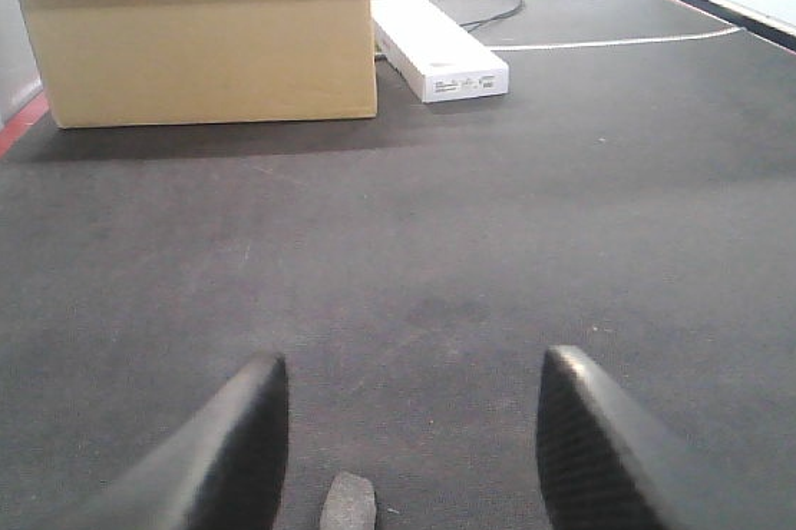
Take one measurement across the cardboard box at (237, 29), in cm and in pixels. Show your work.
Physical span ≈ 44.1 cm
Endpoints: (31, 36), (371, 26)
Span in pixels = √((371 − 31)² + (36 − 26)²) = 340 px
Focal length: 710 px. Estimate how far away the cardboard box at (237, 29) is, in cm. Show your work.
Depth = focal length × physical span ÷ span in pixels = 710 × 44.1 ÷ 340 = 92.1 cm
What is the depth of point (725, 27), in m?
1.42
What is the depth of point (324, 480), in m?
0.45
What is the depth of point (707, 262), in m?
0.66
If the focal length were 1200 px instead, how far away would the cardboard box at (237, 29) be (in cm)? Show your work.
Depth = focal length × physical span ÷ span in pixels = 1200 × 44.1 ÷ 340 = 155.6 cm
